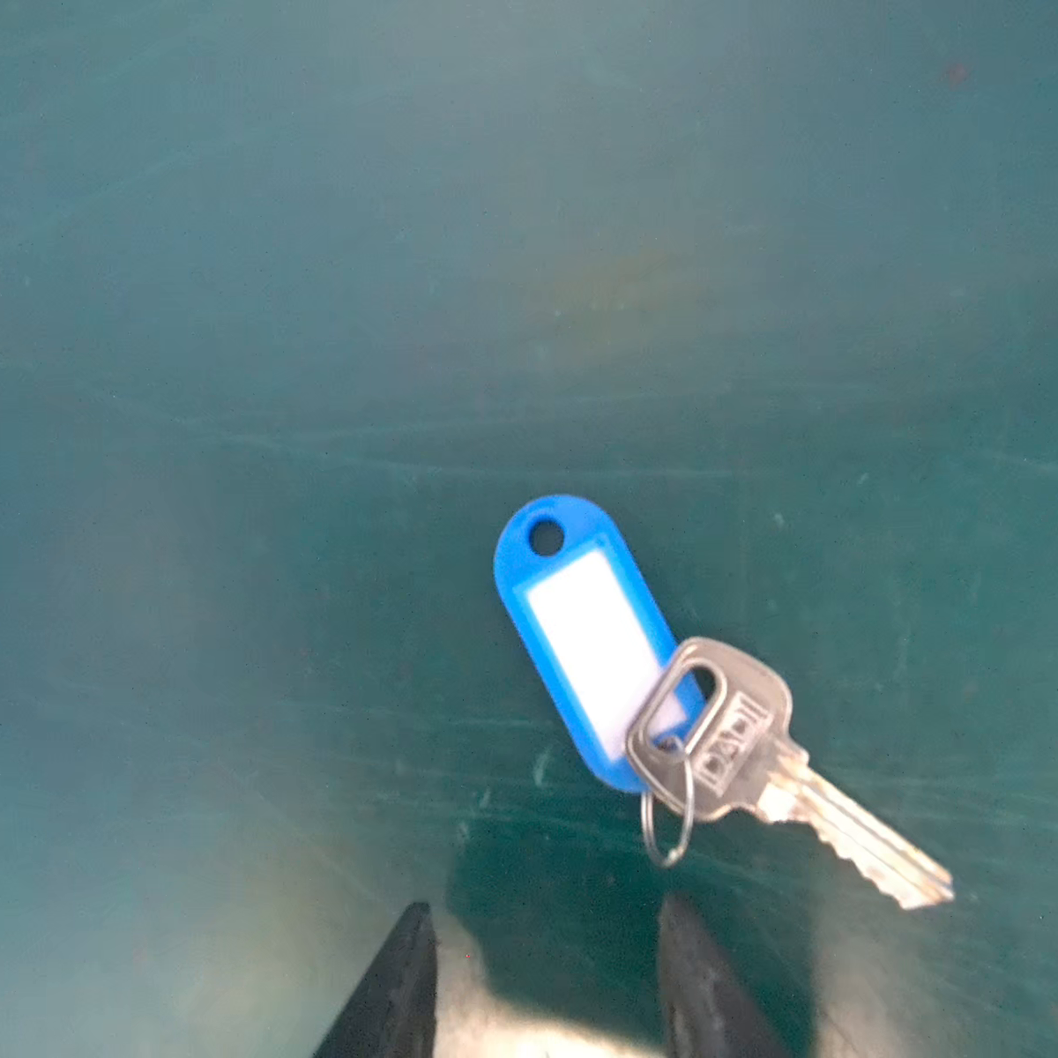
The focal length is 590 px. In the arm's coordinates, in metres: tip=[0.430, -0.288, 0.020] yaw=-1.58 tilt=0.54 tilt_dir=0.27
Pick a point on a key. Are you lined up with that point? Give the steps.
Key: pixel (751, 773)
Going straight down, the gripper lands at: (543, 908)
Error right in the picture ≈ 0.033 m
Error up in the picture ≈ 0.023 m
Picture right, in the arm's axes = (cos(yaw), sin(yaw)) = (cos(-1.58), sin(-1.58)) = (-0.009, -1.000)
Picture up, in the arm's axes = (-sin(yaw), cos(yaw)) = (1.000, -0.009)
Move = error right × picture right + error up × picture up = 0.033 × (-0.009, -1.000) + 0.023 × (1.000, -0.009) = (0.023, -0.033) m
Target = tip + move = (0.430, -0.288) + (0.023, -0.033) = (0.453, -0.321) m
Length of the move = √(0.023² + (-0.033)²) = 0.040 m
Lined up (within 0.02 m)? 0.040 ≥ 0.02, so no
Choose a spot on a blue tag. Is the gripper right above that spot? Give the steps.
Blue tag: pixel (569, 582)
Going straight down, the gripper lands at: (543, 908)
Error right in the picture ≈ 0.005 m
Error up in the picture ≈ 0.051 m
Picture right, in the arm's axes = (cos(yaw), sin(yaw)) = (cos(-1.58), sin(-1.58)) = (-0.009, -1.000)
Picture up, in the arm's axes = (-sin(yaw), cos(yaw)) = (1.000, -0.009)
Move = error right × picture right + error up × picture up = 0.005 × (-0.009, -1.000) + 0.051 × (1.000, -0.009) = (0.051, -0.005) m
Target = tip + move = (0.430, -0.288) + (0.051, -0.005) = (0.481, -0.293) m
Length of the move = √(0.051² + (-0.005)²) = 0.051 m
Lined up (within 0.02 m)? 0.051 ≥ 0.02, so no
